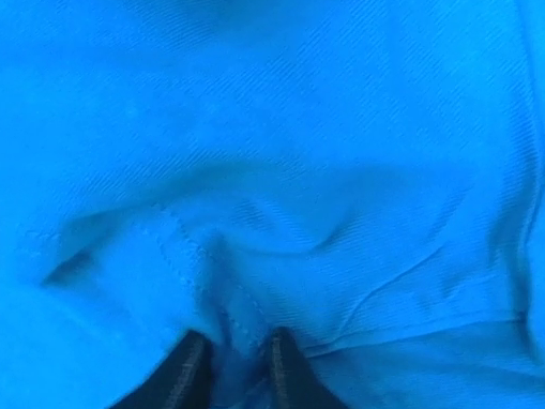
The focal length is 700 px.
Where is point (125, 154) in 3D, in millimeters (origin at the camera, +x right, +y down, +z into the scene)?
(-28, -9, 132)

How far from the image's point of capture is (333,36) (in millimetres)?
126

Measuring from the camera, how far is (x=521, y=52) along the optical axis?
4.83 inches

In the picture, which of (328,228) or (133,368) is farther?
(133,368)

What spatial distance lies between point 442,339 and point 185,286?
53 millimetres

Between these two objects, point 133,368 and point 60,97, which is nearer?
point 60,97

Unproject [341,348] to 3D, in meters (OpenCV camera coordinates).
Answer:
(0.014, 0.029, 0.140)

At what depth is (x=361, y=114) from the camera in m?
0.126

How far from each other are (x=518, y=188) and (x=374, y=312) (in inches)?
1.39

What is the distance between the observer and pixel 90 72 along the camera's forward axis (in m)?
0.130

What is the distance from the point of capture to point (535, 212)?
12.6cm

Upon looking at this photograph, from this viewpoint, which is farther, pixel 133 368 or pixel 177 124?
pixel 133 368

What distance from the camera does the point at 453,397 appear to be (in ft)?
0.445

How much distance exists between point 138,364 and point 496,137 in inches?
3.56

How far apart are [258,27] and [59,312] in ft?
0.267

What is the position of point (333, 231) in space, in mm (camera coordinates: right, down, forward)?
(12, 5, 134)

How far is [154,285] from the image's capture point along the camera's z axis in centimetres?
14.8

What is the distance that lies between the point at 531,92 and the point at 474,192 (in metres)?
0.020

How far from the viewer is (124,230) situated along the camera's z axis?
0.490ft

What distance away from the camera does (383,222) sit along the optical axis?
13.1 cm

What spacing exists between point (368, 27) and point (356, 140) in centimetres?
2.0
